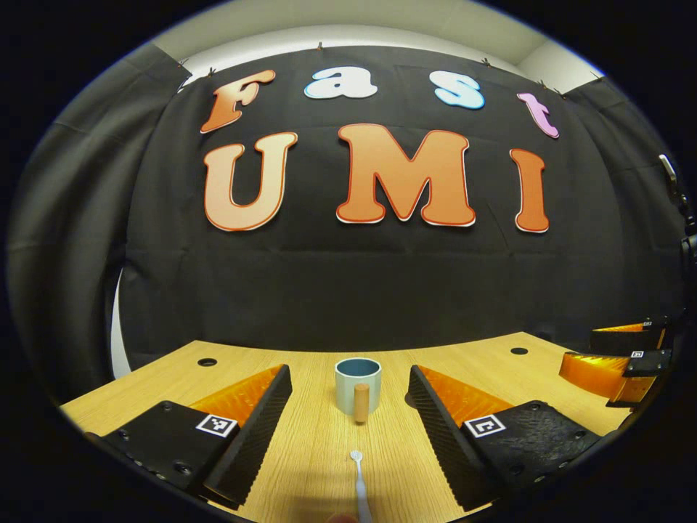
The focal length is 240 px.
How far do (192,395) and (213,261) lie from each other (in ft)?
1.39

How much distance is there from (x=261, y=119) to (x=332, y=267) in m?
0.56

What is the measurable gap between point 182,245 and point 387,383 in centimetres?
71.7

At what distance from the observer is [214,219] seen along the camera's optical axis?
0.58 metres

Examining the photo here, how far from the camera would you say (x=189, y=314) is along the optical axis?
1.971ft

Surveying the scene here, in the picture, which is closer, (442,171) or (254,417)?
(254,417)

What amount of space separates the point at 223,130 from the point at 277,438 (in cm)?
90.1

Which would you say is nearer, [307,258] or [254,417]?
[254,417]

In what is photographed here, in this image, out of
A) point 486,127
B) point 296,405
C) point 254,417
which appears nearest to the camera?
point 254,417

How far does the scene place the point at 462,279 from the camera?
58.6 centimetres

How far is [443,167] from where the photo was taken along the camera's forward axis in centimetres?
53.4

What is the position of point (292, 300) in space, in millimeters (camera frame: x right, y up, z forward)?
(-148, -117, 599)

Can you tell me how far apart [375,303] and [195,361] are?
0.53m

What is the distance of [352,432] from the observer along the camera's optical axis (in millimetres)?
276

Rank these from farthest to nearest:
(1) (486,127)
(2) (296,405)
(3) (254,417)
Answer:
(1) (486,127) > (2) (296,405) > (3) (254,417)

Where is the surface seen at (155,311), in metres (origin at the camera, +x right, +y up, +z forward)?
(-0.639, -0.179, 0.551)

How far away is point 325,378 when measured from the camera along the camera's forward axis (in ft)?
1.53

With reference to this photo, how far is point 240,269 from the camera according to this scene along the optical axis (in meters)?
0.59

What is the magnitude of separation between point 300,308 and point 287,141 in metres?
0.53

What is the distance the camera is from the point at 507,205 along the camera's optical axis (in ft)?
1.79

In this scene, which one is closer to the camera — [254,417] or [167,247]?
[254,417]

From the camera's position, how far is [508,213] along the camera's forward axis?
548mm

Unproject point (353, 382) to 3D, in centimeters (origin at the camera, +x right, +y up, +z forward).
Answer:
(0.8, -21.0, 31.3)
